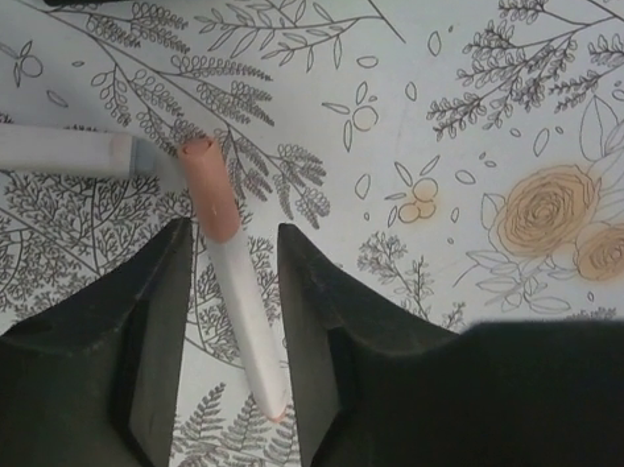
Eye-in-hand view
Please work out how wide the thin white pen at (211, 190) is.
1.2 cm.
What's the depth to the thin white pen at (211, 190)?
15.4 cm.
